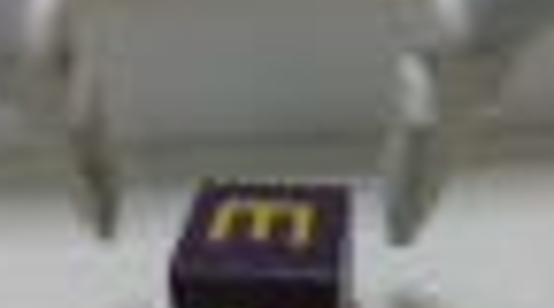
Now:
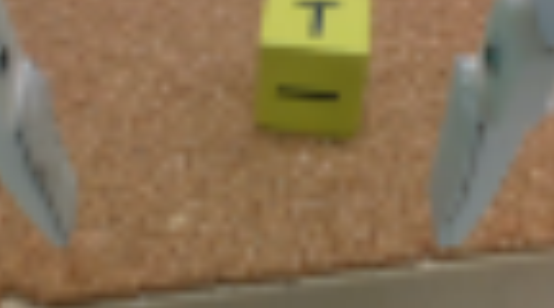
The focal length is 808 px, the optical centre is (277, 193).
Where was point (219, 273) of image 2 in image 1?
out of view
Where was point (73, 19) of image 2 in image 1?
out of view
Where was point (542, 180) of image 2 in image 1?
out of view
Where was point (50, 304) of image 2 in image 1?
out of view
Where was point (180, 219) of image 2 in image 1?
out of view
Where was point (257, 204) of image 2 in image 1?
out of view
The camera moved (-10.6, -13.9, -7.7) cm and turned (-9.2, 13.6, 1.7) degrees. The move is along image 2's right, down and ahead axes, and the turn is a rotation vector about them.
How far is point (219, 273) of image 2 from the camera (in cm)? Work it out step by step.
In image 1: out of view, so can't triangulate
Depth by eye ≈ 22.8 cm
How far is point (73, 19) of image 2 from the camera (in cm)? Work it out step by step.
In image 1: out of view, so can't triangulate
Depth by eye ≈ 31.4 cm
